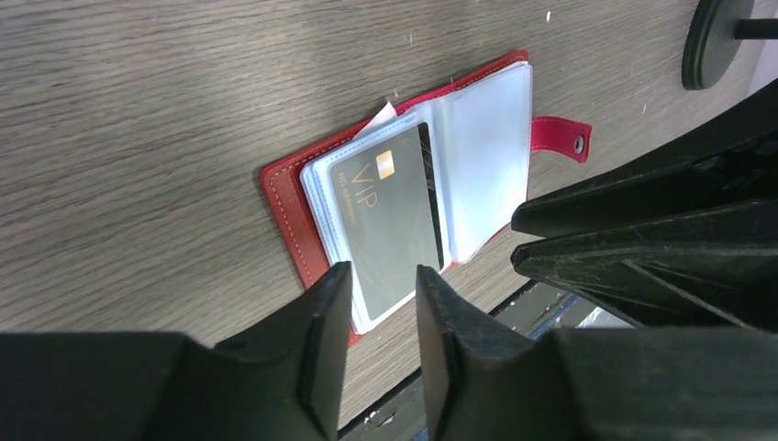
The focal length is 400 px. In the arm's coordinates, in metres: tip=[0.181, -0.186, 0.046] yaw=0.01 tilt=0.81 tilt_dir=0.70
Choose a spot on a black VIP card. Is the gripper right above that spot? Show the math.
Black VIP card: pixel (382, 179)
Where the gripper would land: (340, 245)
Gap right in the picture ≈ 0.022 m
Gap up in the picture ≈ 0.025 m
Picture right, in the arm's axes = (cos(yaw), sin(yaw)) = (cos(0.01), sin(0.01)) = (1.000, 0.010)
Picture up, in the arm's axes = (-sin(yaw), cos(yaw)) = (-0.010, 1.000)
Move = gap right × picture right + gap up × picture up = 0.022 × (1.000, 0.010) + 0.025 × (-0.010, 1.000) = (0.022, 0.025) m
New position = tip + move = (0.181, -0.186) + (0.022, 0.025) = (0.203, -0.161) m
Distance to move = √(0.022² + 0.025²) = 0.033 m
Lined up (within 0.02 m)? 0.033 ≥ 0.02, so no
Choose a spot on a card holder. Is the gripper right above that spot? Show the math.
Card holder: pixel (484, 138)
Where the gripper would land: (340, 245)
Gap right in the picture ≈ 0.085 m
Gap up in the picture ≈ 0.036 m
Picture right, in the arm's axes = (cos(yaw), sin(yaw)) = (cos(0.01), sin(0.01)) = (1.000, 0.010)
Picture up, in the arm's axes = (-sin(yaw), cos(yaw)) = (-0.010, 1.000)
Move = gap right × picture right + gap up × picture up = 0.085 × (1.000, 0.010) + 0.036 × (-0.010, 1.000) = (0.085, 0.037) m
New position = tip + move = (0.181, -0.186) + (0.085, 0.037) = (0.266, -0.149) m
Distance to move = √(0.085² + 0.037²) = 0.093 m
Lined up (within 0.02 m)? 0.093 ≥ 0.02, so no
